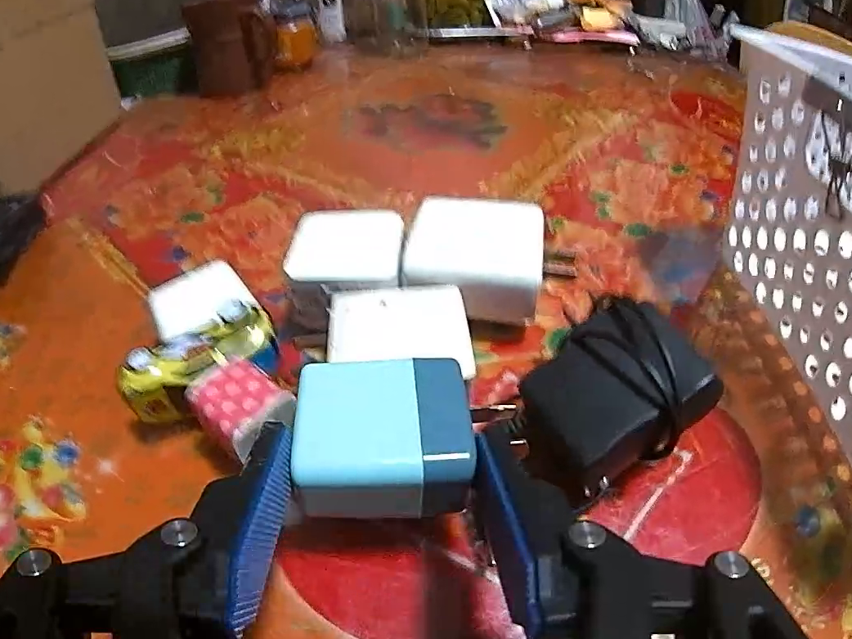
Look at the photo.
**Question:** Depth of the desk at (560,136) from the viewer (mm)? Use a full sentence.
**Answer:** The camera is separated from the desk by 354 millimeters.

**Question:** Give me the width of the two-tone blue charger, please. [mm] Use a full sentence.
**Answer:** A gripper closing on the two-tone blue charger needs an opening of about 44 millimeters.

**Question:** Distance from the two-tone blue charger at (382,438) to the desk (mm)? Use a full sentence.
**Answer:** distance from the desk to the two-tone blue charger is roughly 319 millimeters

